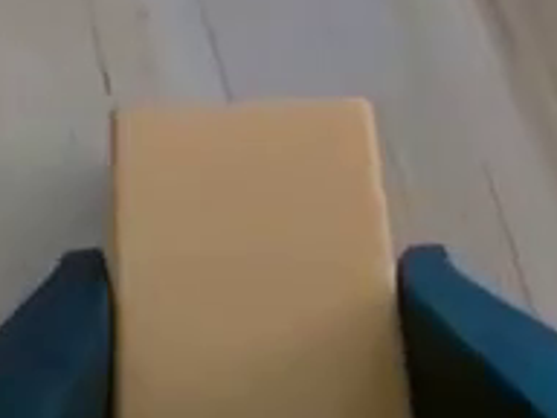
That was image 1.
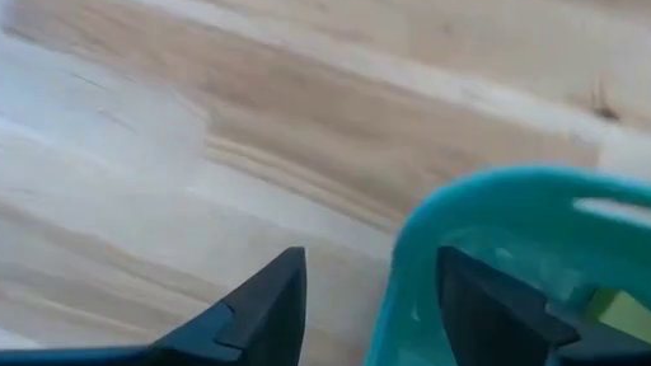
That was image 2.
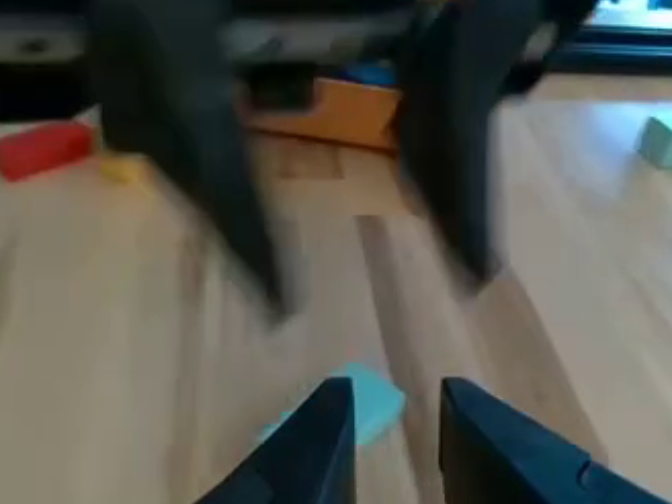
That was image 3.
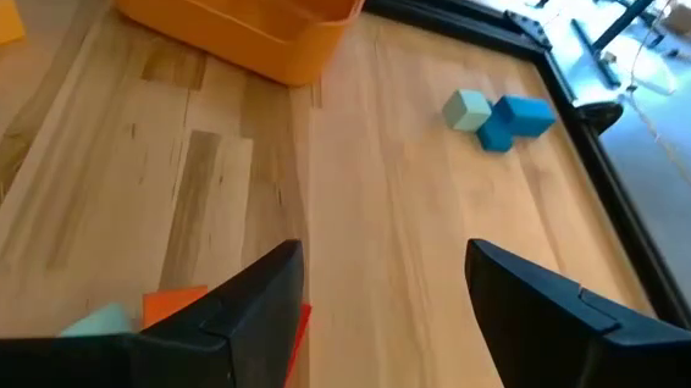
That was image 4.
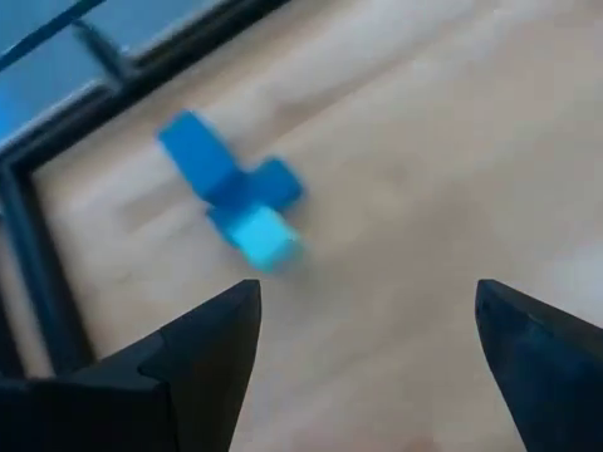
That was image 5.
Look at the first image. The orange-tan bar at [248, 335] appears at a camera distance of 3.6in.
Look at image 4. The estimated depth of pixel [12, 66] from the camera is 10.5in.
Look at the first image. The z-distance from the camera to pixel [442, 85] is 4.4in.
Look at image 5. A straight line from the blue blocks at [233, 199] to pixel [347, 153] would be 3.2in long.
